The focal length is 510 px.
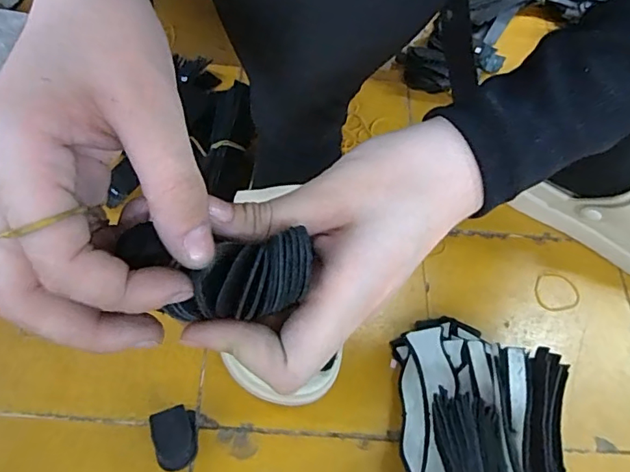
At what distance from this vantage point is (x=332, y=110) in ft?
1.114

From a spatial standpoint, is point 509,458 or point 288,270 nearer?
point 288,270

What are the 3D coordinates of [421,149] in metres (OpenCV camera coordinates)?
(0.040, -0.033, 0.197)

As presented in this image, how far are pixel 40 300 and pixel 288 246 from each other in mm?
81

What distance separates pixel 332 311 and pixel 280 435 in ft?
0.915

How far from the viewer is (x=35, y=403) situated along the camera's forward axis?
15.59 inches

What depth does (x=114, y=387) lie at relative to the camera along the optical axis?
1.346ft

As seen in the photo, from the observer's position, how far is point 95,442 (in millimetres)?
391

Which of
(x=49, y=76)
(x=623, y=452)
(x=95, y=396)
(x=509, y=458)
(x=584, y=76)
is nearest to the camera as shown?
(x=49, y=76)

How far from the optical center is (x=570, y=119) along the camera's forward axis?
0.206m

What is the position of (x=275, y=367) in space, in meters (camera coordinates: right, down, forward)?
(-0.013, 0.043, 0.167)

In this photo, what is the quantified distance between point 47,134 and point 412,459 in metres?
0.358

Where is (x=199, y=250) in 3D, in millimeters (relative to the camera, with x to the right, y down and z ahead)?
(-37, 5, 161)

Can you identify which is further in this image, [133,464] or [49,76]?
[133,464]

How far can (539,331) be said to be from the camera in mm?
485

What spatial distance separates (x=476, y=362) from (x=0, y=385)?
1.256 feet

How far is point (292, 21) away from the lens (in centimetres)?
26.6

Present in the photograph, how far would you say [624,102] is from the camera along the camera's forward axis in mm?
210

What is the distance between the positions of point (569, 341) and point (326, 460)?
0.251m

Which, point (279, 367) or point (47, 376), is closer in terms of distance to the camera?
point (279, 367)

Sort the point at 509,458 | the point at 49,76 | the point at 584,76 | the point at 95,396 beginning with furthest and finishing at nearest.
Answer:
1. the point at 95,396
2. the point at 509,458
3. the point at 584,76
4. the point at 49,76

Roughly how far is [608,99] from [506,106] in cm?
4.1

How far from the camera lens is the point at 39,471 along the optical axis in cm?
37.5
